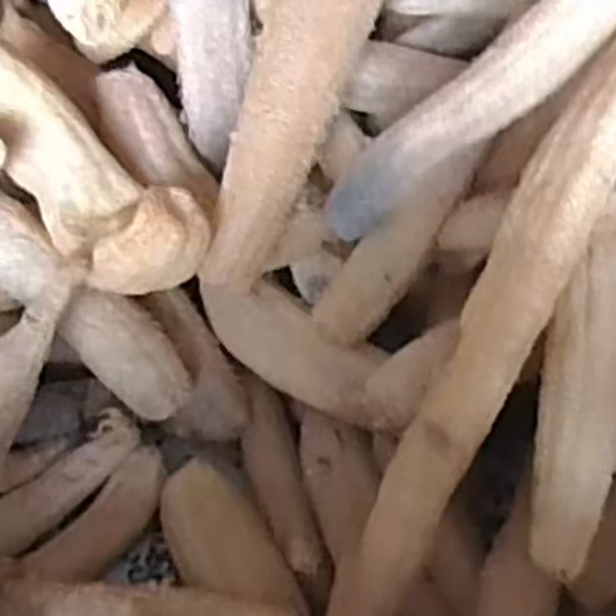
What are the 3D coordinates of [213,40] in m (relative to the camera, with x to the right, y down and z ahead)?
(-0.093, -0.265, 0.901)

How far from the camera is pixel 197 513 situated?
2.912ft

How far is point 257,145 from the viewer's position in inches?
31.67

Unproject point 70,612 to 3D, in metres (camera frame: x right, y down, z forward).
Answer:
(-0.192, 0.247, 0.806)

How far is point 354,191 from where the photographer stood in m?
0.815

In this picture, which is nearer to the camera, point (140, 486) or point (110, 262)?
point (110, 262)

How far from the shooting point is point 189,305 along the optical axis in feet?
3.230

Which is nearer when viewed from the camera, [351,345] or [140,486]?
[351,345]

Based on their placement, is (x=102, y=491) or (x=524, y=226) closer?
(x=524, y=226)

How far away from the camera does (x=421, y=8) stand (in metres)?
0.939

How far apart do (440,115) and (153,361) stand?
360 mm

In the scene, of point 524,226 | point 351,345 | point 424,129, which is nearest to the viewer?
point 524,226

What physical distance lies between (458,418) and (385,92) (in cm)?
37.1

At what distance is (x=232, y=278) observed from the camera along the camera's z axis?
0.850 metres

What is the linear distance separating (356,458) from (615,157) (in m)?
0.383

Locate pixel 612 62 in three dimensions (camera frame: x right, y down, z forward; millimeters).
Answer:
(243, -196, 704)

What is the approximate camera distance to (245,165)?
81.3 centimetres

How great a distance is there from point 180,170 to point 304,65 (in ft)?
0.794

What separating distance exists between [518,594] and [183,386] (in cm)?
36.5

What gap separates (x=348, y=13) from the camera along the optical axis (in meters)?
0.775

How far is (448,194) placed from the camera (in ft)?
2.758

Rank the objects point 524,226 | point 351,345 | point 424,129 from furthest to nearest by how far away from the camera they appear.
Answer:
point 351,345
point 424,129
point 524,226

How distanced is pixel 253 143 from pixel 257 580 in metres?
0.388
